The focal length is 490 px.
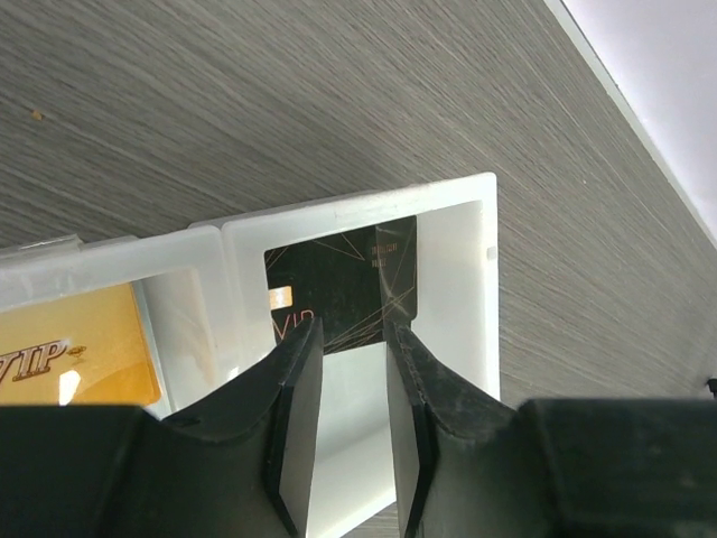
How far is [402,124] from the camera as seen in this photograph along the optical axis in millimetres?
269

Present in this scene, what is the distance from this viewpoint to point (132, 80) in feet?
0.616

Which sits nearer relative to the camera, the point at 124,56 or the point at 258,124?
the point at 124,56

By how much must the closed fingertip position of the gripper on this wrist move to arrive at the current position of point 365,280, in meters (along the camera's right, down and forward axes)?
(0.006, -0.013, 0.070)

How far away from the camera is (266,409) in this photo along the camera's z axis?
8.0 centimetres

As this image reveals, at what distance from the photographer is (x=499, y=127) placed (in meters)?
0.315

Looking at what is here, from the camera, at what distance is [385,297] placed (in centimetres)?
22.8

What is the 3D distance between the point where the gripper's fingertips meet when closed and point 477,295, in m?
0.088

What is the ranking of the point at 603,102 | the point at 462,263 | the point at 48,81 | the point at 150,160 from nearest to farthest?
the point at 48,81, the point at 150,160, the point at 462,263, the point at 603,102

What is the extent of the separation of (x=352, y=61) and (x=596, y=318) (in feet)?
1.075

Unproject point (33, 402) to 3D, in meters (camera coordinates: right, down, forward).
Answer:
(-0.109, 0.045, 0.160)

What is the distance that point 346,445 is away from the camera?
0.282 metres

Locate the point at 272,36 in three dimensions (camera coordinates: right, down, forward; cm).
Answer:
(-3.9, -10.5, 21.7)

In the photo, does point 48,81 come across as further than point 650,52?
No

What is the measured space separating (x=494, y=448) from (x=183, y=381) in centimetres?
15.6

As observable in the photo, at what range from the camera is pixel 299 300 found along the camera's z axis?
201 millimetres

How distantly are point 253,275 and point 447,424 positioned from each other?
0.299ft

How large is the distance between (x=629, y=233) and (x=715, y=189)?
0.127m

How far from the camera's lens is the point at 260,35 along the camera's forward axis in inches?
8.43

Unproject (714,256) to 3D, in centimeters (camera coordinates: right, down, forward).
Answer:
(43.1, -1.6, 57.8)

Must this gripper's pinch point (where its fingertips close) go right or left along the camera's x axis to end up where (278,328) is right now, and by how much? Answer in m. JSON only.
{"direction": "left", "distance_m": 0.030}

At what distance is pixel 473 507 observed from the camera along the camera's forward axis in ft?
0.175

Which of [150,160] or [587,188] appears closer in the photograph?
[150,160]

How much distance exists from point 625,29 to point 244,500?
1.324ft

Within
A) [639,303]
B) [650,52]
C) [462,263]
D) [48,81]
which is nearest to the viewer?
[48,81]

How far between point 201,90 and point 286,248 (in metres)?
0.078

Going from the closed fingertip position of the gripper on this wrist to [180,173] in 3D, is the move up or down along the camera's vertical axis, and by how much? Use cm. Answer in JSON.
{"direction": "up", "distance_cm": 5.9}
